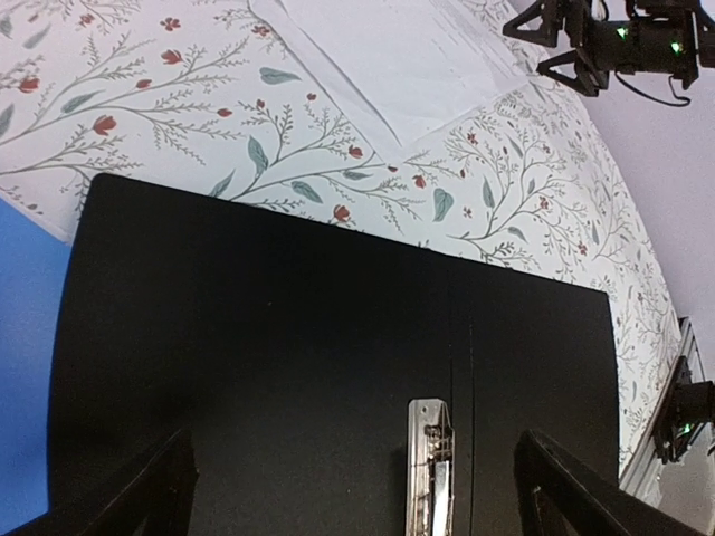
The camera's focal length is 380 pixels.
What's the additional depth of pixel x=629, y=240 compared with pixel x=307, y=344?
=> 25.3cm
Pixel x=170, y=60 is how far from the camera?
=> 22.3cm
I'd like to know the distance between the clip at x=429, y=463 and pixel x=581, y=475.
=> 17.0cm
